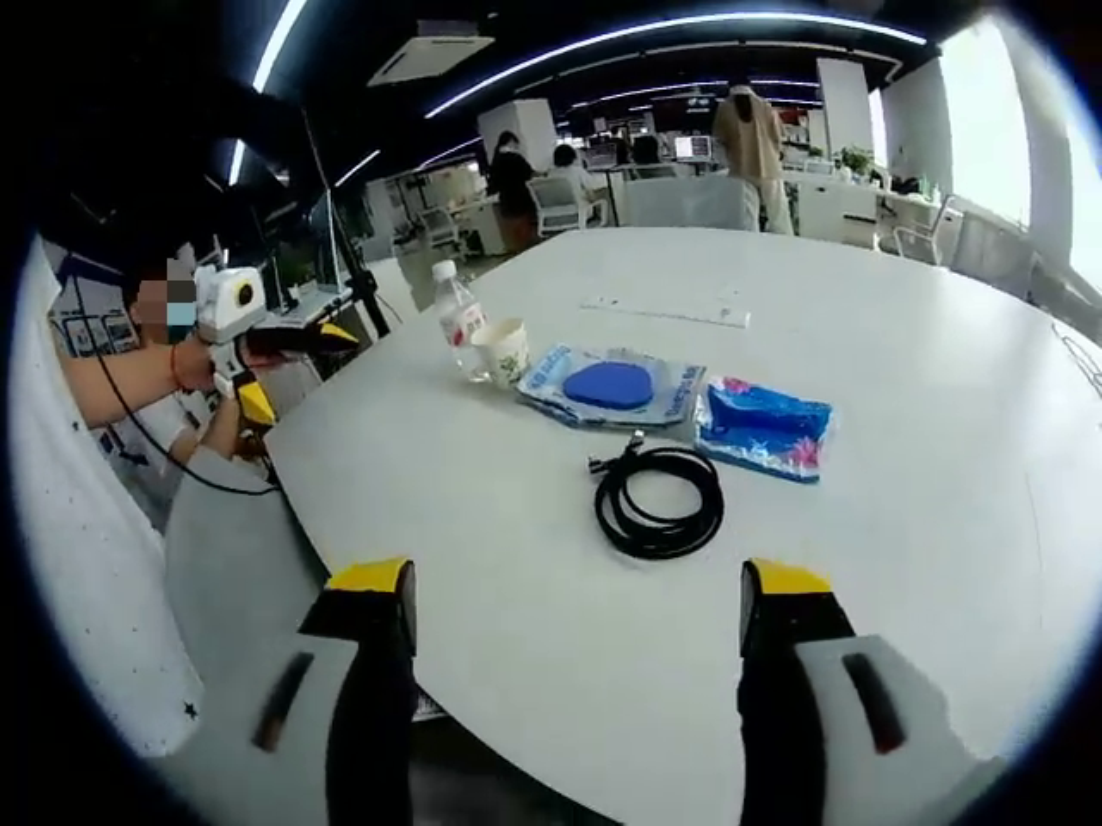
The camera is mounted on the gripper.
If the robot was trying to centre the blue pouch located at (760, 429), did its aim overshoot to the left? yes
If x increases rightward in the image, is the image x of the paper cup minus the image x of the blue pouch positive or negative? negative
